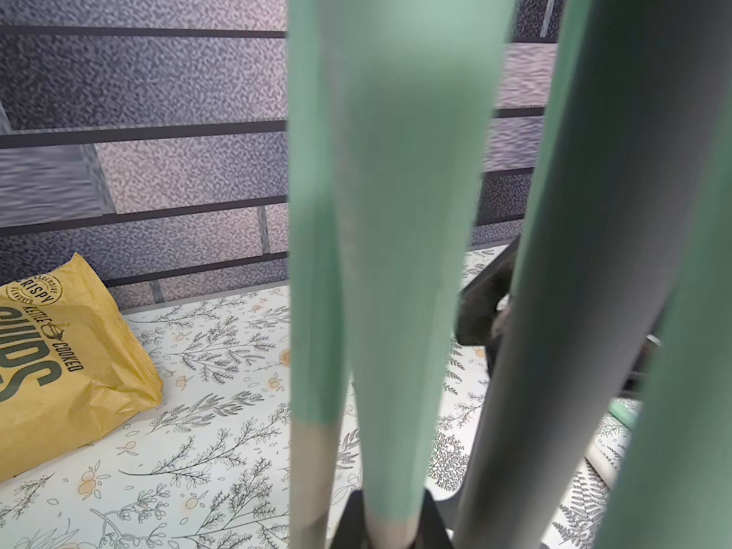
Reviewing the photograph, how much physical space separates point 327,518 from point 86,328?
0.43m

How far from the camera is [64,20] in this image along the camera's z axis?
1.287 feet

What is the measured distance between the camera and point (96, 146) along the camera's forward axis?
454 mm

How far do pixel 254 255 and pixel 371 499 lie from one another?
54.6cm

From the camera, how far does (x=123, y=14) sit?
0.40 metres

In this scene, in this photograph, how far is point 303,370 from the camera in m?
0.07

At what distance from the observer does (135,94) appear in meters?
0.44

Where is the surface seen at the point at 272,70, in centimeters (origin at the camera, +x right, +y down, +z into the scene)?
(-10.7, -22.1, 47.3)

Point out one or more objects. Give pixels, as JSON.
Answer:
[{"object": "mint-green handle", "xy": [400, 264]}]

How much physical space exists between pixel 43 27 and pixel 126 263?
24.8cm

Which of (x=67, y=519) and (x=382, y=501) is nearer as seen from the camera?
(x=382, y=501)

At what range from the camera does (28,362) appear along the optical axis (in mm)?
364

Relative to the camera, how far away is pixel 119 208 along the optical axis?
0.50 meters

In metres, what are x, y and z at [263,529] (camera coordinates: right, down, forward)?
(-0.083, 0.195, 0.330)

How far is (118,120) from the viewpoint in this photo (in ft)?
1.47

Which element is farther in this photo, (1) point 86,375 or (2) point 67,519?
(1) point 86,375

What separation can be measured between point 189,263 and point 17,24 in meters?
0.28
